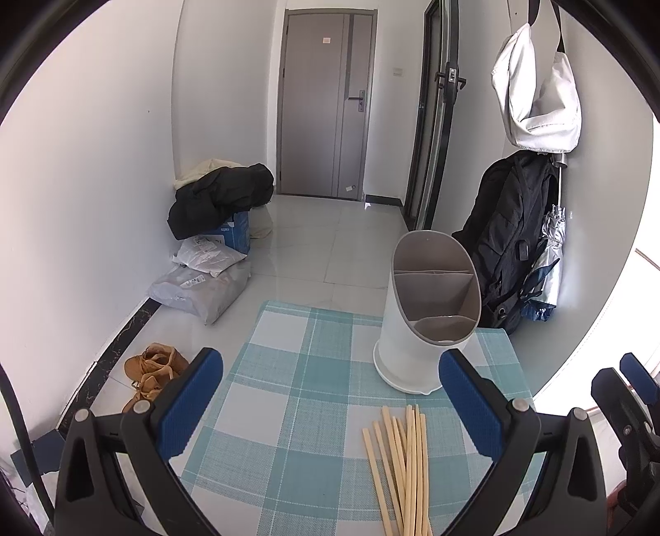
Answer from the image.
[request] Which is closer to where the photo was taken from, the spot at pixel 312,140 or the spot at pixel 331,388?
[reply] the spot at pixel 331,388
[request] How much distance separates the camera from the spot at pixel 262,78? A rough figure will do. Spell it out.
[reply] one hundred sixty-two centimetres
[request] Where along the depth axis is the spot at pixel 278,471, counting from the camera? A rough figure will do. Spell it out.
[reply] twenty centimetres
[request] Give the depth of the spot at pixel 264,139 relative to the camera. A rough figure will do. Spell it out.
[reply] two hundred five centimetres
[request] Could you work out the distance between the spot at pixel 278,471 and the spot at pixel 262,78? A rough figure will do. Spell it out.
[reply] two hundred forty-five centimetres
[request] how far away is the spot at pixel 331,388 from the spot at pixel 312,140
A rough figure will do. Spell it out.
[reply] two hundred thirty-seven centimetres
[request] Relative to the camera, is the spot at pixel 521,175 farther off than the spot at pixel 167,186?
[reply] nope
